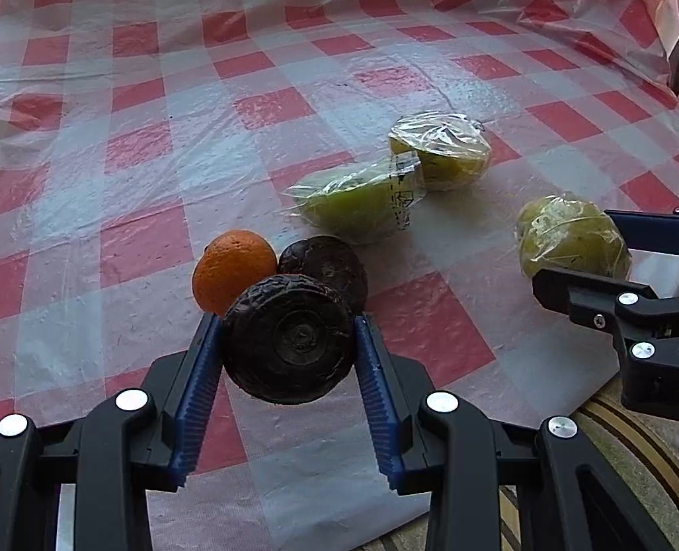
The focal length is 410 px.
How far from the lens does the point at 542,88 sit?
334 millimetres

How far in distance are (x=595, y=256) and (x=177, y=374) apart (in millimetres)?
158

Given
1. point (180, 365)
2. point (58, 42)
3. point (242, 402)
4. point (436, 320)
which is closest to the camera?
point (180, 365)

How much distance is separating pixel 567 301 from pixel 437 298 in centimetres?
6.6

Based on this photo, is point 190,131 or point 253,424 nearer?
point 253,424

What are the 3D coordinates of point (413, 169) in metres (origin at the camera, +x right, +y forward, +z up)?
(0.033, 0.172, 0.046)

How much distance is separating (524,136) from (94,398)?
326mm

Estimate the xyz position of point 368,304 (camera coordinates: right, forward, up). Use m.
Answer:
(0.014, 0.192, -0.014)

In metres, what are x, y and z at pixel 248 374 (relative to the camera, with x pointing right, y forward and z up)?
(-0.025, 0.112, -0.028)

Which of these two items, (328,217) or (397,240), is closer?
(328,217)

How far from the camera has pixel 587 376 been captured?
162 mm

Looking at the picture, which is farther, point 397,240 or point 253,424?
point 397,240

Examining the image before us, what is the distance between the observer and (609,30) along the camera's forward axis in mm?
370

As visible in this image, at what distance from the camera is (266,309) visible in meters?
0.112

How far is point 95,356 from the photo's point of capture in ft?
0.564

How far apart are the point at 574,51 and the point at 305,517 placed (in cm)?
57.0

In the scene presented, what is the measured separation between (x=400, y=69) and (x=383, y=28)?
13.4 cm

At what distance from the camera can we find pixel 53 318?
18.3cm

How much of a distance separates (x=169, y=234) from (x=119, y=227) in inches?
1.50

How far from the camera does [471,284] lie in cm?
19.8

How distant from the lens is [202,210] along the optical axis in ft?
0.766

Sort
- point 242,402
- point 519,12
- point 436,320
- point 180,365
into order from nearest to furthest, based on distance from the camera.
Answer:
point 180,365, point 242,402, point 436,320, point 519,12

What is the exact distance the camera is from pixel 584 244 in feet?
0.484
